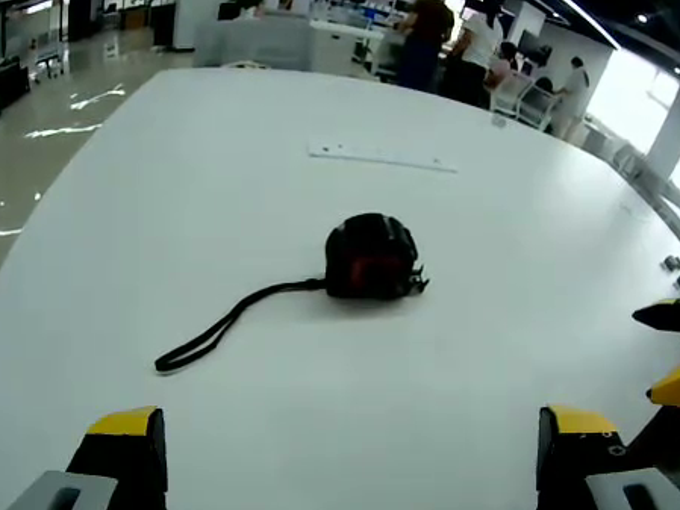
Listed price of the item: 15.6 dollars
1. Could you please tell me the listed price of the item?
15.6 dollars
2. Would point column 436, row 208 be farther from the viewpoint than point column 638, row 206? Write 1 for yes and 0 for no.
0
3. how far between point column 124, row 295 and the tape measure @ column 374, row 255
I'd say 253 millimeters.
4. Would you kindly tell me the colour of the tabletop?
The tabletop is white.
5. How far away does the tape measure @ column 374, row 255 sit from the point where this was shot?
Depth: 282 millimeters.
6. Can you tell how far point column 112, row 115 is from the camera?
537 millimeters.
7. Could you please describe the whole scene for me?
A dark tape measure with a wrist strap lies on a large white table, with a thin white strip behind it. Black and yellow gripper parts show at the lower edges of the view. In the background, several people are gathered in a bright office with desks and chairs.
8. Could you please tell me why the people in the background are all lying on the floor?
They aren't lying on the floor.
